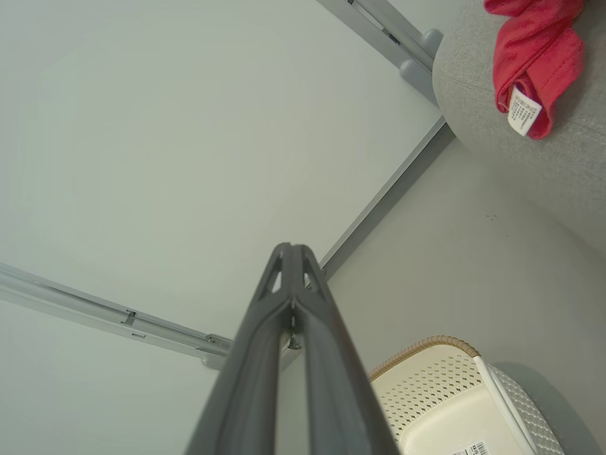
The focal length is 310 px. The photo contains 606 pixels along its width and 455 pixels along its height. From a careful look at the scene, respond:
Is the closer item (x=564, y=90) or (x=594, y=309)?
(x=564, y=90)

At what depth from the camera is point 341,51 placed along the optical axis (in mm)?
642

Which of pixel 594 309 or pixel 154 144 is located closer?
pixel 594 309

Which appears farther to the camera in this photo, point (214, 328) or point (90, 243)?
point (214, 328)

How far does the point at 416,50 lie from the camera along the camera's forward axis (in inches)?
25.81

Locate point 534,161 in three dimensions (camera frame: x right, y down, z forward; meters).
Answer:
(0.190, -0.054, 0.264)

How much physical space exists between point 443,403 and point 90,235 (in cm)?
88.9

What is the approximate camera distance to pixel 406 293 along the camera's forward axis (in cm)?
70.6

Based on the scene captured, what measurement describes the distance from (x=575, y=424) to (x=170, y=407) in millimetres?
786

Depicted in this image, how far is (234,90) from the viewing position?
0.66m

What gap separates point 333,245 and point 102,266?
66.8 cm

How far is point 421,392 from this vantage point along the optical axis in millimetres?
506

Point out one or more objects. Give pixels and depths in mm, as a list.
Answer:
- basket [435,387]: 495 mm

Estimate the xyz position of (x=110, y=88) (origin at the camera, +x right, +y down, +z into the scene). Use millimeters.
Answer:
(-405, -293, 620)

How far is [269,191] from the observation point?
2.597 ft

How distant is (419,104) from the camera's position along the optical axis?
718 mm

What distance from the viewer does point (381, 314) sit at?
2.443 feet

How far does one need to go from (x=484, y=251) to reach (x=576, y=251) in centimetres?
14.1
